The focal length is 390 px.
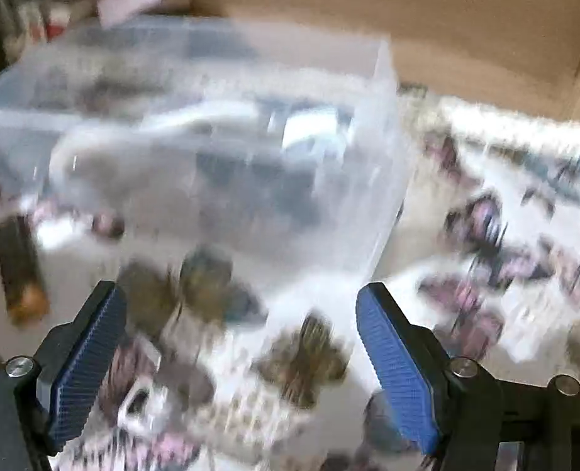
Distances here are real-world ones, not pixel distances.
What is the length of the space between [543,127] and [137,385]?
14.68 inches

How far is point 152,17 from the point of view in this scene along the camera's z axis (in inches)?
12.54

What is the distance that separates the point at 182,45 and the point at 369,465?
0.32 meters

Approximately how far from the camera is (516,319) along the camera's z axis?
189 millimetres

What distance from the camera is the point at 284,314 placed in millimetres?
185

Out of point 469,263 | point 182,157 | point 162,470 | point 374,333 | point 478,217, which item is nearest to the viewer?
point 374,333

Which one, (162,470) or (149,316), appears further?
(149,316)

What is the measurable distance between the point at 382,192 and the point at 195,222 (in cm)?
9.7

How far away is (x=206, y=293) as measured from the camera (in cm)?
18.9

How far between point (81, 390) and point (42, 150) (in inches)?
6.23

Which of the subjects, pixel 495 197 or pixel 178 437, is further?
pixel 495 197

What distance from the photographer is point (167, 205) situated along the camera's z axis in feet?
0.62

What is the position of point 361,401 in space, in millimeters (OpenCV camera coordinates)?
(33, 74, 160)

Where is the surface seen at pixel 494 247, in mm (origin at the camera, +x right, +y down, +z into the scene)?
(131, 11, 224)

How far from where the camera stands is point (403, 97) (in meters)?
0.33

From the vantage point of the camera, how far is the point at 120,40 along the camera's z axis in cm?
28.4

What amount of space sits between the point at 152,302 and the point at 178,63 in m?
0.23

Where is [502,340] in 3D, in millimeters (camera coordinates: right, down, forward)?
(114, 58, 180)

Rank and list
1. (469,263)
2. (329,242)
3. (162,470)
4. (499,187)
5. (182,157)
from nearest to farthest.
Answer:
1. (162,470)
2. (182,157)
3. (329,242)
4. (469,263)
5. (499,187)

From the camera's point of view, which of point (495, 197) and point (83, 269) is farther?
point (495, 197)

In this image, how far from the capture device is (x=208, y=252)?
0.671ft

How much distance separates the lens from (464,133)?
1.002 feet

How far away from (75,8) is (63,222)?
22.4 cm
